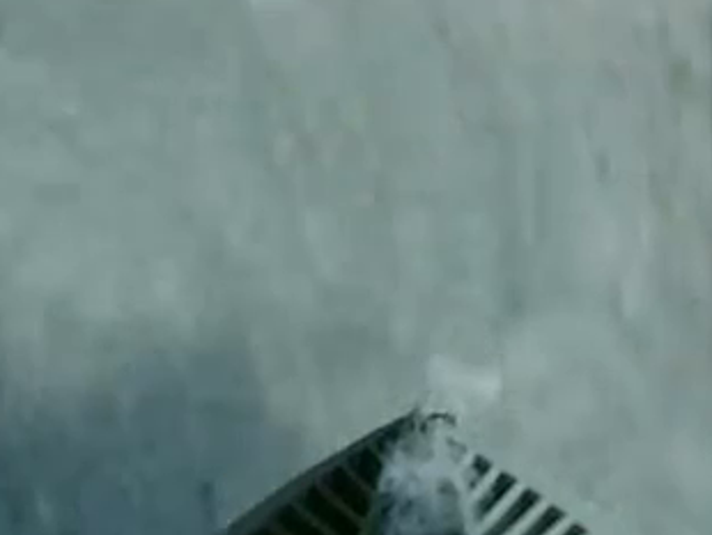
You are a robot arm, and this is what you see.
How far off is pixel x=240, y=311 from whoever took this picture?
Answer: about 172 mm
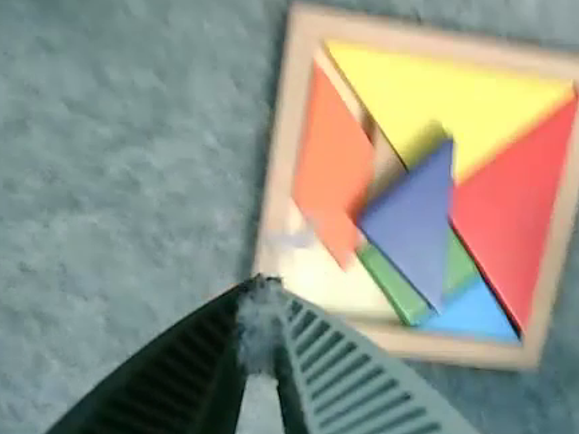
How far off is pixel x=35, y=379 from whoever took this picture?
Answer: about 230 mm
